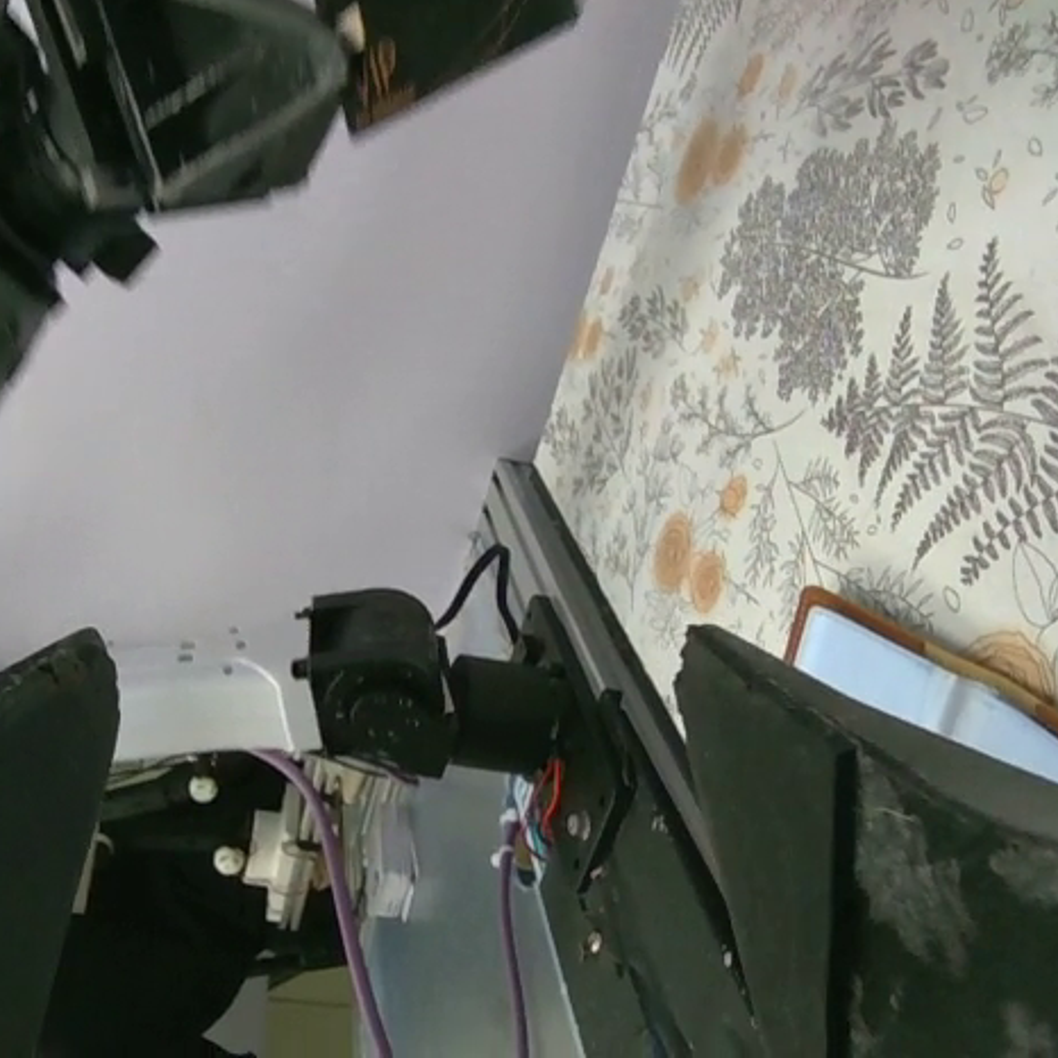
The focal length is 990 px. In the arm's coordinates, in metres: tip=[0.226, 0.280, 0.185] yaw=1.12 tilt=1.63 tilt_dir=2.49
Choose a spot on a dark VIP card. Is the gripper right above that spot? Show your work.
Dark VIP card: at (437, 23)
Going straight down, the gripper lands: right of the image
Offset right in the image ≈ 0.051 m, ignoring height (the point only appears left of the landing spot because of the viewpoint)
Offset up in the image ≈ 0.189 m
Image right, in the arm's axes = (cos(yaw), sin(yaw)) = (cos(1.12), sin(1.12)) = (0.436, 0.900)
Image up, in the arm's axes = (-sin(yaw), cos(yaw)) = (-0.900, 0.436)
Move = offset right × image right + offset up × image up = 0.051 × (0.436, 0.900) + 0.189 × (-0.900, 0.436) = (-0.148, 0.128) m
Goal = tip + move = (0.226, 0.280) + (-0.148, 0.128) = (0.078, 0.408) m
Distance to move = √((-0.148)² + 0.128²) = 0.196 m
Lined up (within 0.02 m)? 0.196 ≥ 0.02, so no
